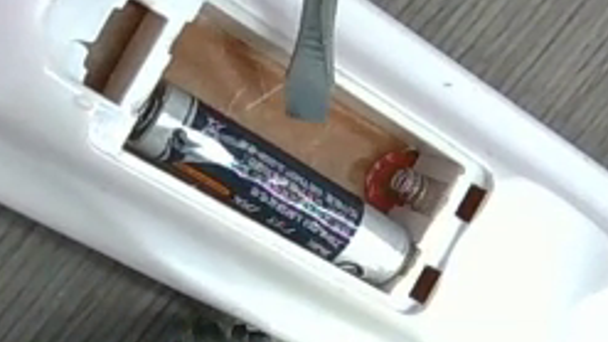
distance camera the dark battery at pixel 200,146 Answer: About 0.127 m.
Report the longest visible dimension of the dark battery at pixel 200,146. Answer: About 0.044 m.
